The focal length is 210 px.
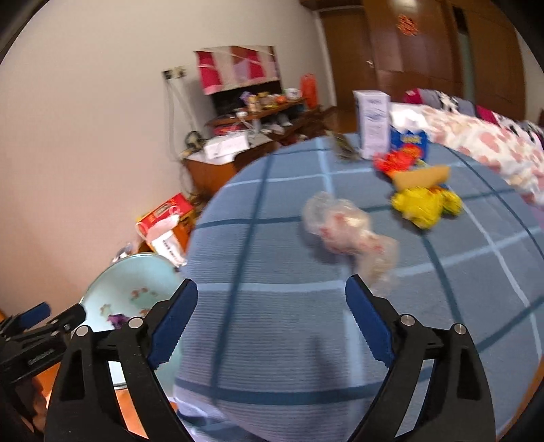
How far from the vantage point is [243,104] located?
146.8 cm

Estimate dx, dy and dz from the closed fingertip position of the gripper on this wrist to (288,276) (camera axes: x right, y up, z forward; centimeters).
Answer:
(1.8, -1.6, 7.1)

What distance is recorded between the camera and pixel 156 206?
1277mm

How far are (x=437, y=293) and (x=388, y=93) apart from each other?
3403 mm

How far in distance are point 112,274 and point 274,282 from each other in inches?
11.31

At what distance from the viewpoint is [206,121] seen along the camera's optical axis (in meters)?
1.436

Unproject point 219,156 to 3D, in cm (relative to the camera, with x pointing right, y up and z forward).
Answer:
(-28.0, 37.4, 111.7)

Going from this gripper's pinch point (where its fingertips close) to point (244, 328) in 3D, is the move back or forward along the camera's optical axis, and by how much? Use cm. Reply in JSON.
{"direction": "forward", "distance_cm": 3.0}

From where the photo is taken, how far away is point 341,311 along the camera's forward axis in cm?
16.1

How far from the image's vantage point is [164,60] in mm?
978

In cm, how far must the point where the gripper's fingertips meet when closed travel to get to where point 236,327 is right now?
6.8

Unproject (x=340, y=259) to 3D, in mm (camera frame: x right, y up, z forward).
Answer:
(73, -37, 205)

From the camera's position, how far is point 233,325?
0.164 meters

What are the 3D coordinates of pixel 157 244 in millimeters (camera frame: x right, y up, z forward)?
(-557, -108, 938)

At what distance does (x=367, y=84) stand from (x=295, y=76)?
4.937 ft

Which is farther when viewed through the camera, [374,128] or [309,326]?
[374,128]

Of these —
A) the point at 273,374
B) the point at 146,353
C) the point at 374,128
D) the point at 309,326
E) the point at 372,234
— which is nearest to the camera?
the point at 146,353

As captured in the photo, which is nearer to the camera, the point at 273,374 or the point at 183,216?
the point at 273,374

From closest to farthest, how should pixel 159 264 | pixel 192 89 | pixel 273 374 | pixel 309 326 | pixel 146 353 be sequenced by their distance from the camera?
pixel 146 353 < pixel 273 374 < pixel 309 326 < pixel 159 264 < pixel 192 89

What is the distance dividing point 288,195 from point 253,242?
0.103 meters

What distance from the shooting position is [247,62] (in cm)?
133.6

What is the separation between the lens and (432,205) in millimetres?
192

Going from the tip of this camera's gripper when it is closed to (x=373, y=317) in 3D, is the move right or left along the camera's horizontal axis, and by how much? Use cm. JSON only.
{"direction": "right", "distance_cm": 4.3}

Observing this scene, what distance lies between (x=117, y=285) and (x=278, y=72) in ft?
6.957

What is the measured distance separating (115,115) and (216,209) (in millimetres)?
1185

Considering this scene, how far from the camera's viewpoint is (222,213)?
30.1 centimetres

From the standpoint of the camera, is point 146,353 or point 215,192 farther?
point 215,192
